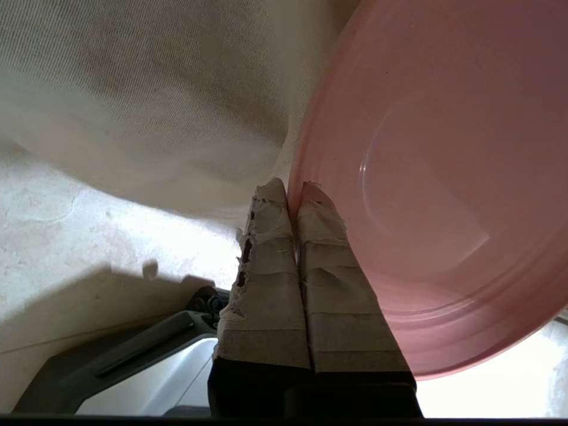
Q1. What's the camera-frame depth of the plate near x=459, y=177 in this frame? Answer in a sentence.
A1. Its depth is about 185 mm.

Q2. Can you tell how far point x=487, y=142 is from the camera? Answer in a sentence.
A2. Point x=487, y=142 sits about 181 mm away.

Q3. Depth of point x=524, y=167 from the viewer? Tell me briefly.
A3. Roughly 193 mm from the viewpoint.

